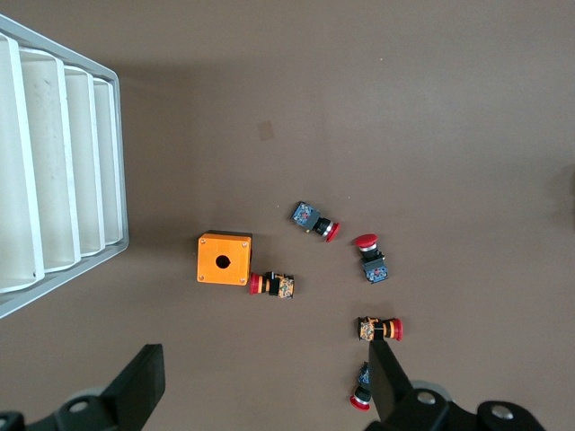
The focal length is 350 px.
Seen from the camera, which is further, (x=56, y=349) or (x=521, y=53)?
(x=56, y=349)

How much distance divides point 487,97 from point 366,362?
1.638 feet

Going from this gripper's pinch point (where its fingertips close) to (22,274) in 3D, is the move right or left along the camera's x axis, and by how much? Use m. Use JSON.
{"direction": "left", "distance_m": 0.276}

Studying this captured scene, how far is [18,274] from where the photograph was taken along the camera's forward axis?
36.7 centimetres

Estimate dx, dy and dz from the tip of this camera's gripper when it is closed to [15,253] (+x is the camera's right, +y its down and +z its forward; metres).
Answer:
(-0.280, -0.026, 0.200)

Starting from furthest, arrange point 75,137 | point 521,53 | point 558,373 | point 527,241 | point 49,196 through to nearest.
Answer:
point 558,373 > point 527,241 > point 521,53 > point 75,137 > point 49,196

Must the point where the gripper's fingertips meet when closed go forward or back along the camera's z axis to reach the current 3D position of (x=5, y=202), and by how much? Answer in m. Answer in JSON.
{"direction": "forward", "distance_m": 0.191}

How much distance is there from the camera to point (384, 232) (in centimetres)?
59.4

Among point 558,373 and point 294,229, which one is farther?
point 558,373

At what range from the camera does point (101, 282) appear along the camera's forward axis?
603 millimetres

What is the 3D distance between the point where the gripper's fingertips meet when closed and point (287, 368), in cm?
51.7

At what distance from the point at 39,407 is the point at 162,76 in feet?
2.093

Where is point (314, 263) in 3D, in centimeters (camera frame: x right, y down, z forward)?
(4.1, 7.7, 60.2)

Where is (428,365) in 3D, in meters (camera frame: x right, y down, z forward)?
(0.254, 0.270, 0.639)

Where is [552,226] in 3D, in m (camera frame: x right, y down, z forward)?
(0.453, 0.013, 0.598)

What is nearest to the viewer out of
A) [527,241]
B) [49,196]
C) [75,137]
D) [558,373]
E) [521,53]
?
[49,196]

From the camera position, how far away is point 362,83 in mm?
552

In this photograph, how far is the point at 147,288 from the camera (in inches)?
23.84

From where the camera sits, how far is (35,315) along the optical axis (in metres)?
0.611

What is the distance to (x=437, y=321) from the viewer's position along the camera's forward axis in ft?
2.049

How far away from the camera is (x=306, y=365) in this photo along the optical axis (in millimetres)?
636

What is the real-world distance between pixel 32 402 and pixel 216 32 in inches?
28.83

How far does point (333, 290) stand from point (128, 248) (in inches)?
14.20

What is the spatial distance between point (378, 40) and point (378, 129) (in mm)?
136

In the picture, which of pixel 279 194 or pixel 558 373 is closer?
pixel 279 194

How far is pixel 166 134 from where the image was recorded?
561 millimetres

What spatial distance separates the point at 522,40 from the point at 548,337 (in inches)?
20.37
